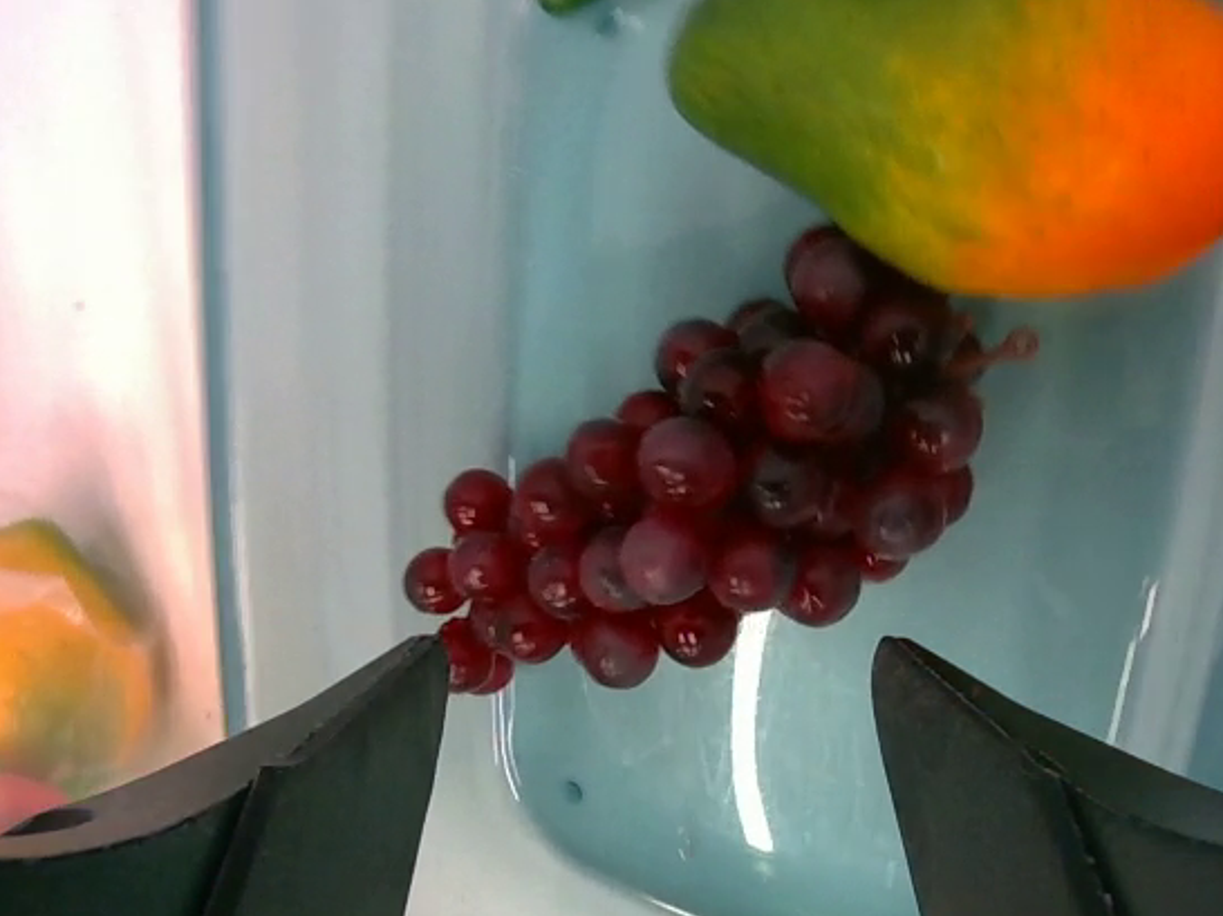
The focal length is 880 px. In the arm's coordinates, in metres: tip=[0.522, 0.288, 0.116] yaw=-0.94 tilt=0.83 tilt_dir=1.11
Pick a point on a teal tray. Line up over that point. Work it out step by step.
Teal tray: at (838, 832)
Going straight down, the gripper lands at: (745, 610)
Offset right in the image ≈ 0.003 m
Offset up in the image ≈ -0.079 m
Image right, in the arm's axes = (cos(yaw), sin(yaw)) = (cos(-0.94), sin(-0.94)) = (0.590, -0.808)
Image up, in the arm's axes = (-sin(yaw), cos(yaw)) = (0.808, 0.590)
Move = offset right · image right + offset up · image up = 0.003 · (0.590, -0.808) + (-0.079) · (0.808, 0.590) = (-0.062, -0.049) m
Target = tip + move = (0.522, 0.288) + (-0.062, -0.049) = (0.460, 0.239) m
Length of the move = √((-0.062)² + (-0.049)²) = 0.079 m
Lined up to begin with (within 0.02 m)? 0.079 ≥ 0.02, so no
